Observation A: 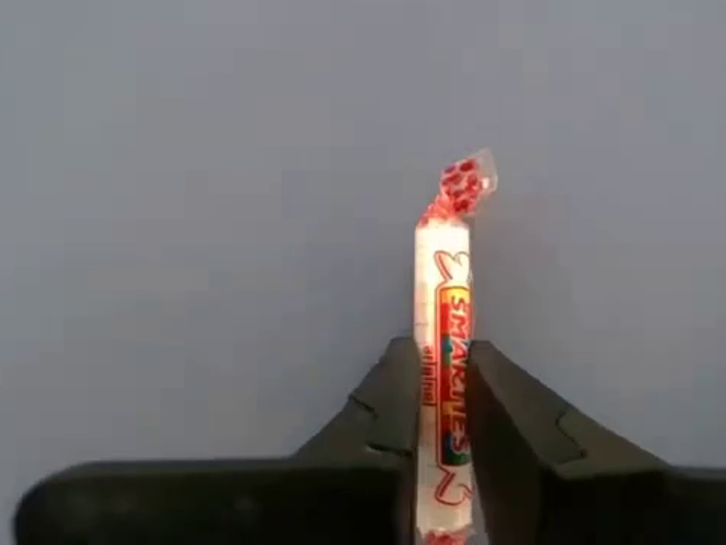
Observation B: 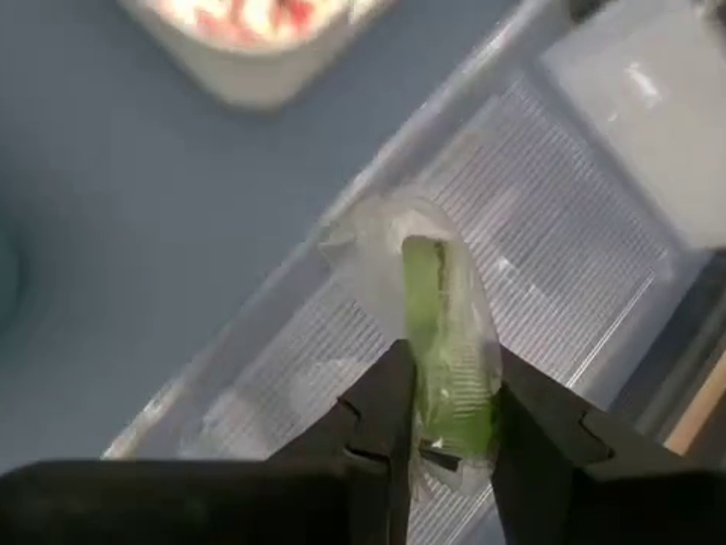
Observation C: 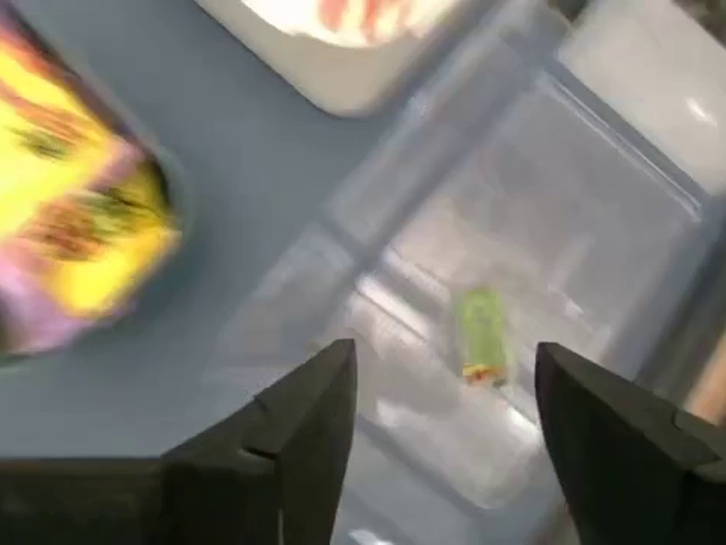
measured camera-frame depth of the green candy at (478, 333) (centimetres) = 24
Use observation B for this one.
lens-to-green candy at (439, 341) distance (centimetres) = 9
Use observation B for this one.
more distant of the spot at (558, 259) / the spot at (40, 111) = spot at (558, 259)
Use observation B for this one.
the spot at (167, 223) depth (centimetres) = 18
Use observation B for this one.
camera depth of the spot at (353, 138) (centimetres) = 20
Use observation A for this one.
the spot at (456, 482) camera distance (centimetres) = 9
